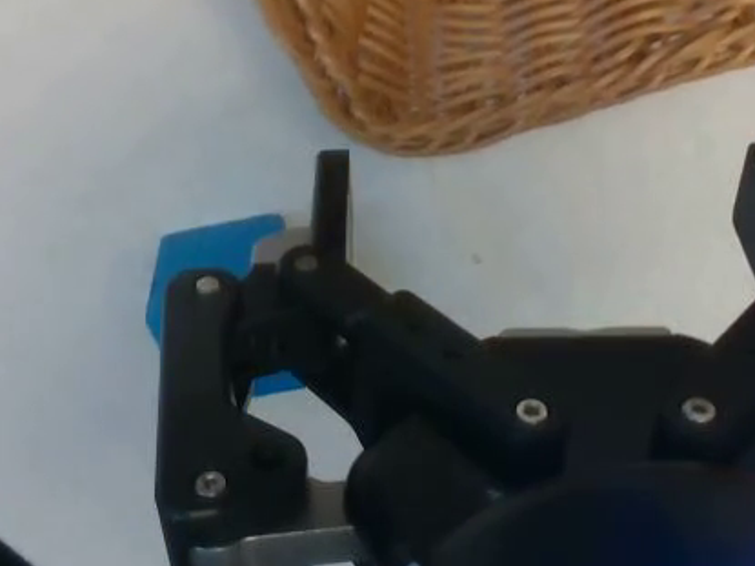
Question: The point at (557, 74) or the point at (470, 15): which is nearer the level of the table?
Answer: The point at (470, 15)

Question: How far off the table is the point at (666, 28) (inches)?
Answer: 2.1 inches

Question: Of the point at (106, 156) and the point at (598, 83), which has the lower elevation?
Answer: The point at (106, 156)

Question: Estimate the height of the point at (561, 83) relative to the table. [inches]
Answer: 2.2 inches

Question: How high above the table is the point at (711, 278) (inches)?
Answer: 0.0 inches

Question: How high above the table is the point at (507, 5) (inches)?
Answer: 1.0 inches

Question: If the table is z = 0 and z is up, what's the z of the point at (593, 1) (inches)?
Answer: 1.3 inches

